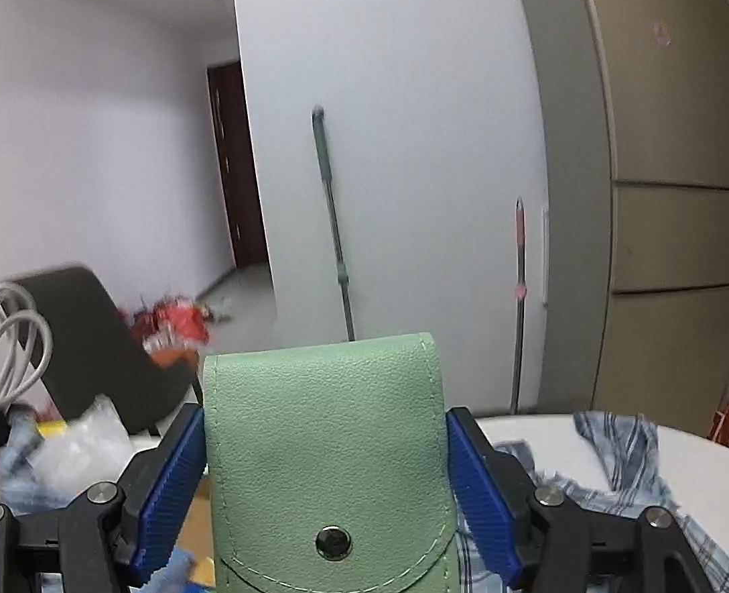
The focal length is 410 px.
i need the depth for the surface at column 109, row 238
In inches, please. About 85.2 inches.
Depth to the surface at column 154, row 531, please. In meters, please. About 0.064 meters.
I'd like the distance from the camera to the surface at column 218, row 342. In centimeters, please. About 255.2 centimeters.
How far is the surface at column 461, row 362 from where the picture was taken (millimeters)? About 1436 millimeters.
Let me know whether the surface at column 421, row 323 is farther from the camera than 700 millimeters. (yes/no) Yes.
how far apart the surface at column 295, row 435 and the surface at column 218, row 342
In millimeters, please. About 2630 millimeters.
